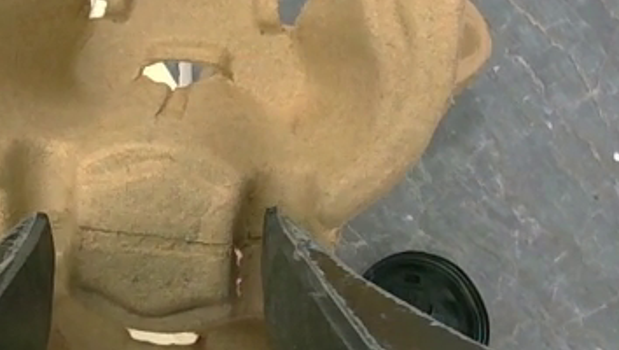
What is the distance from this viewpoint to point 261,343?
0.166 m

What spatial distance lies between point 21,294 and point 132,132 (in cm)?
5.0

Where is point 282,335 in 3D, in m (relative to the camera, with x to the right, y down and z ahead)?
(-0.005, 0.025, 0.120)

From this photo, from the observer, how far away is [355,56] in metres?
0.153

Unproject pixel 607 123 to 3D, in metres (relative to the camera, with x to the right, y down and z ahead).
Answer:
(0.228, -0.042, 0.645)

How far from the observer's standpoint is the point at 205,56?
0.176 metres

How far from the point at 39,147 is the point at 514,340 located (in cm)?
46.6

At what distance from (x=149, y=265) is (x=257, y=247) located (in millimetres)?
22

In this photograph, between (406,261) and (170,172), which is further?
(406,261)

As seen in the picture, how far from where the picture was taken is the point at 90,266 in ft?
0.464

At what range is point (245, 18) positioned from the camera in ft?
0.580

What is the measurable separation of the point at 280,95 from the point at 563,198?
476 millimetres

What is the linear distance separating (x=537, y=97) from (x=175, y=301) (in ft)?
1.779

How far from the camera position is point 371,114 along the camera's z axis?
0.148m

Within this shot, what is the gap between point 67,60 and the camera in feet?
0.535

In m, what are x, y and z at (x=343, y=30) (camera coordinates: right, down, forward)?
(0.006, -0.029, 0.154)

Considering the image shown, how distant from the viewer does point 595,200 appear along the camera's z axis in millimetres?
613

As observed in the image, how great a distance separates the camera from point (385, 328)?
9.4cm

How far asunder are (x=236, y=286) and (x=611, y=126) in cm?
55.5
